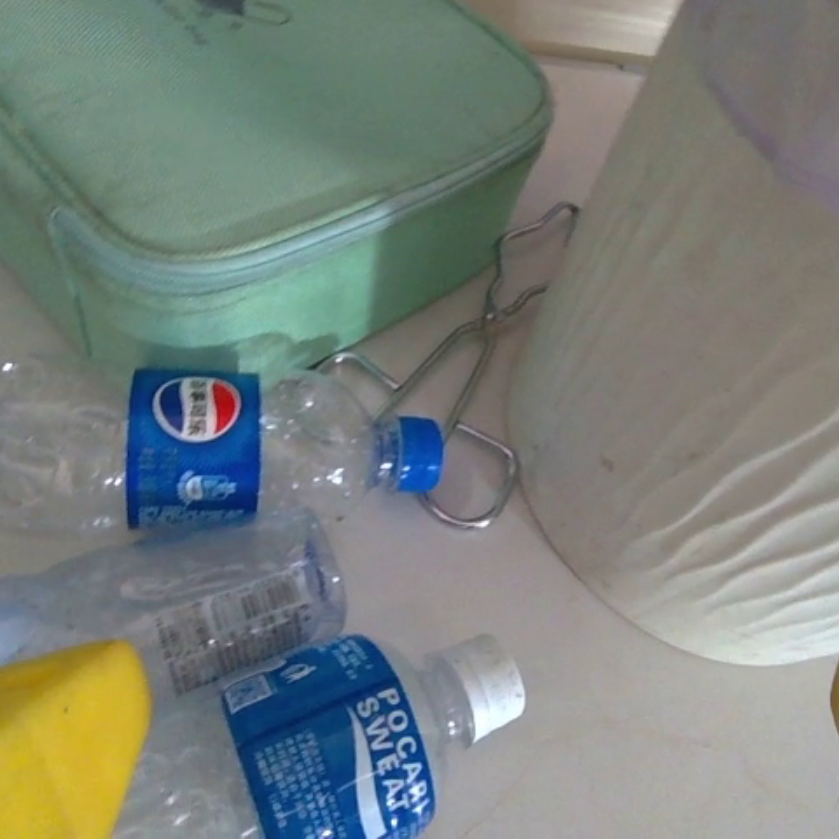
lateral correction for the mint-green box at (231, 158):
Left.
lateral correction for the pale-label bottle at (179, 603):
Left.
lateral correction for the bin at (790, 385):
Right.
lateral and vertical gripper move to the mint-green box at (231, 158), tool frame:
9.0 cm left, 5.0 cm up.
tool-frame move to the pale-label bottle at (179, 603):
8.9 cm left, 6.3 cm down, 8.6 cm forward.
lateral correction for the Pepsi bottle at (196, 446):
Left.
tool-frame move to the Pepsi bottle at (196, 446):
9.3 cm left, 3.2 cm down, 12.6 cm forward.
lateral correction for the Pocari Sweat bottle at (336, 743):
Left.
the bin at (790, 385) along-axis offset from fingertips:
8.8 cm.
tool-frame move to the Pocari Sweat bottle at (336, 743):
3.9 cm left, 8.6 cm down, 5.8 cm forward.
